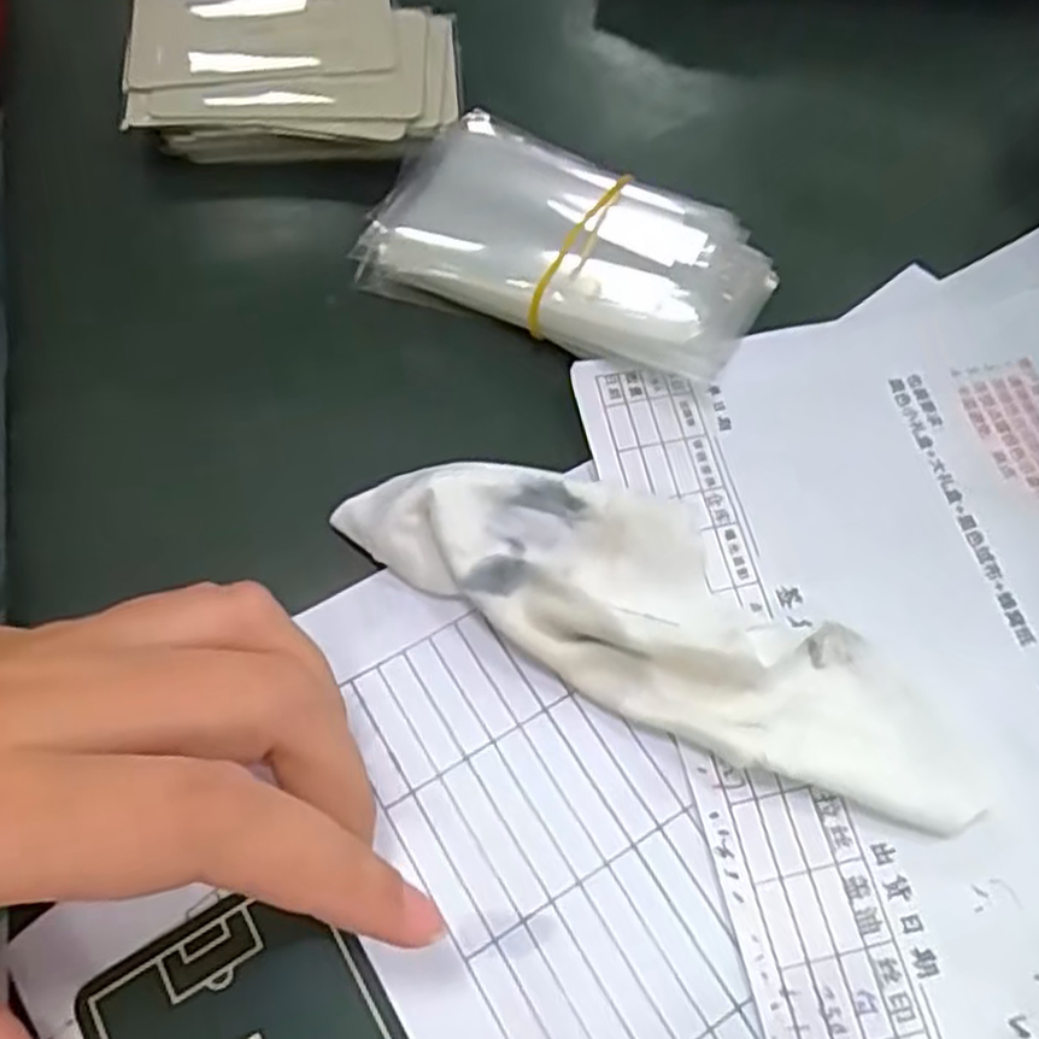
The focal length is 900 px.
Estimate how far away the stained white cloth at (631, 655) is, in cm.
21.0
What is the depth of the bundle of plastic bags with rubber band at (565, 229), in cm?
26.3
